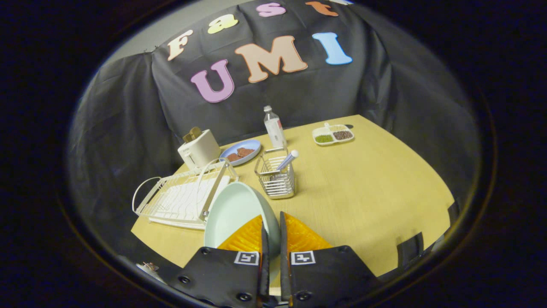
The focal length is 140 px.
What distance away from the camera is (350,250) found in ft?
0.199

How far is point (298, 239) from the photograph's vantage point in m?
0.090

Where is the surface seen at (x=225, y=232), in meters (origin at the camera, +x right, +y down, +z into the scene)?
(-0.090, 0.145, 0.200)

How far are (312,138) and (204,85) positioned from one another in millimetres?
793

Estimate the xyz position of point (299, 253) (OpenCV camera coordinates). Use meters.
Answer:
(0.013, 0.067, 0.067)

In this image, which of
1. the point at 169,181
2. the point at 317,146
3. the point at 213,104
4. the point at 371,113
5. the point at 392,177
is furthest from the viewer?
the point at 213,104

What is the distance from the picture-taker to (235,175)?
461 millimetres

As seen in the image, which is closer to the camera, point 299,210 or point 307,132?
point 299,210

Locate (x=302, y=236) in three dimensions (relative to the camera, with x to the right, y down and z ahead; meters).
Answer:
(0.020, 0.069, 0.093)

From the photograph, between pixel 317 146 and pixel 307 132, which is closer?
pixel 317 146

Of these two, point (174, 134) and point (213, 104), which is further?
point (174, 134)

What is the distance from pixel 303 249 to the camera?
0.076m

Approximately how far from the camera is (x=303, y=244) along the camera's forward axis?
0.269 feet

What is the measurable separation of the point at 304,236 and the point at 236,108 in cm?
88.7

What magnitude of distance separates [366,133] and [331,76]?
43.4cm

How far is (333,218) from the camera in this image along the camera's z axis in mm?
240

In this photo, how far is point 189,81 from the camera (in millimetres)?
678

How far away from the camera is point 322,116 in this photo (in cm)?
76.7

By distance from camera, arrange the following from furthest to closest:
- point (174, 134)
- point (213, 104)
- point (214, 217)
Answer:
point (174, 134)
point (213, 104)
point (214, 217)

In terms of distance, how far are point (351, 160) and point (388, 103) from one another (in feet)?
1.979

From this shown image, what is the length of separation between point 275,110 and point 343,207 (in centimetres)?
73.3

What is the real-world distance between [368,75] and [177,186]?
1198mm

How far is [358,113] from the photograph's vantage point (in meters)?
0.677
